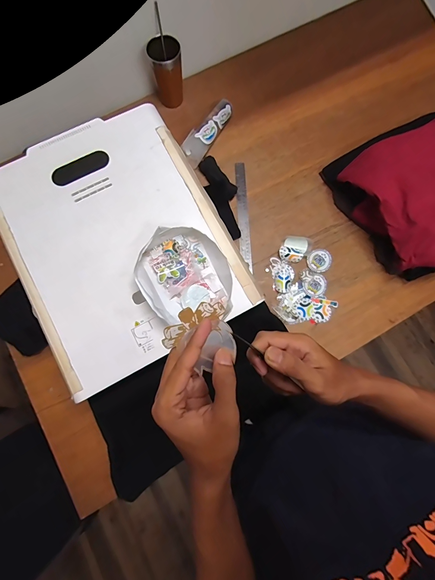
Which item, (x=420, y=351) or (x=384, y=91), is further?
(x=420, y=351)

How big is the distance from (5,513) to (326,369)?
1.554m

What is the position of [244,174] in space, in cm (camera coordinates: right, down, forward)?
(7.4, -31.6, 79.5)

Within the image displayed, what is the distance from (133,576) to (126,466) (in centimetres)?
111.0

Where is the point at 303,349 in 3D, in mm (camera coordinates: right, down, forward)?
(91, 63, 310)

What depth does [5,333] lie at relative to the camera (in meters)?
0.666

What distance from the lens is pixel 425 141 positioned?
0.703m

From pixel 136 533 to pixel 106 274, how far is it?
4.437 feet

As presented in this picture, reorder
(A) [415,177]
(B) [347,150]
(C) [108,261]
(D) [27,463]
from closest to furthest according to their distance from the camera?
(C) [108,261] → (A) [415,177] → (B) [347,150] → (D) [27,463]

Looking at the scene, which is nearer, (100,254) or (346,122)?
(100,254)

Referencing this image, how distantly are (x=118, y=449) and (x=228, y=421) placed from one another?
501mm

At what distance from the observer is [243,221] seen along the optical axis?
767mm

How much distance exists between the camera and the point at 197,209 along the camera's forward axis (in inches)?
23.29

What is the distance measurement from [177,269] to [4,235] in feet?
1.168

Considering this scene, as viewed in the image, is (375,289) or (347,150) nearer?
(375,289)

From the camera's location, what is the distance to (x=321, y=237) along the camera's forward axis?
0.768m

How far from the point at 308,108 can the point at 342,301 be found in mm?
553

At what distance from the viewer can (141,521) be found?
131.0cm

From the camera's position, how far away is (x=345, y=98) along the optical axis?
2.721 feet

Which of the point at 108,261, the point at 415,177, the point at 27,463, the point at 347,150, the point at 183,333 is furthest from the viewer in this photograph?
the point at 27,463

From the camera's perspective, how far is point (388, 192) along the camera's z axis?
0.650m

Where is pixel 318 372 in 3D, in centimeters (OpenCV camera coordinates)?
(10.3, 8.4, 29.7)

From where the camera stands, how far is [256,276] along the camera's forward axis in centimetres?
74.3
